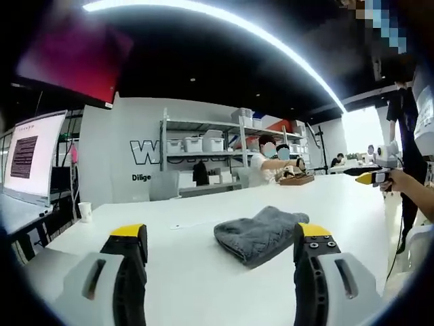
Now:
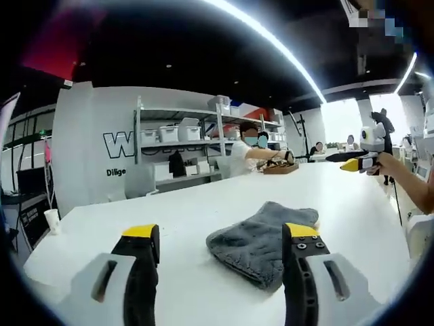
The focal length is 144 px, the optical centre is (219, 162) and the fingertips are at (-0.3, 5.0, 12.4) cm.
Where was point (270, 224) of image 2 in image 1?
[262, 221]
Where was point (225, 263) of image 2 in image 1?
[223, 245]
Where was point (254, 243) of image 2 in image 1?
[246, 232]
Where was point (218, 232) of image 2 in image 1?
[222, 223]
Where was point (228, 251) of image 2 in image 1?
[226, 235]
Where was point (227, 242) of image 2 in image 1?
[227, 230]
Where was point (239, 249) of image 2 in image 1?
[234, 235]
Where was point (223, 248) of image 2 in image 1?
[224, 234]
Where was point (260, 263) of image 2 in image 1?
[243, 243]
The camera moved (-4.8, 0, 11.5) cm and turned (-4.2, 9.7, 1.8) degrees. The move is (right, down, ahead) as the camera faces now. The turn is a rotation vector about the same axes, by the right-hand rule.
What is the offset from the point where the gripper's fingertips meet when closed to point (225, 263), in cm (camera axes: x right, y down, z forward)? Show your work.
Match in image 1: (223, 245)
Lens distortion: too large to triangulate
Estimated depth ≈ 21.3 cm
Right of the camera ≈ 1.1 cm
Down from the camera ≈ 18.2 cm
From the fingertips = (right, down, depth) - fingertips = (1.1, 18.2, 21.3) - (-0.3, 5.0, 12.4) = (1.4, 13.2, 8.9) cm
Between the fingers? no
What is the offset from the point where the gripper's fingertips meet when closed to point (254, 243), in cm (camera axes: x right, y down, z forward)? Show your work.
Match in image 1: (246, 232)
Lens distortion: too large to triangulate
Estimated depth ≈ 22.0 cm
Right of the camera ≈ 6.3 cm
Down from the camera ≈ 14.3 cm
From the fingertips = (right, down, depth) - fingertips = (6.3, 14.3, 22.0) - (-0.3, 5.0, 12.4) = (6.6, 9.3, 9.6) cm
Between the fingers? no
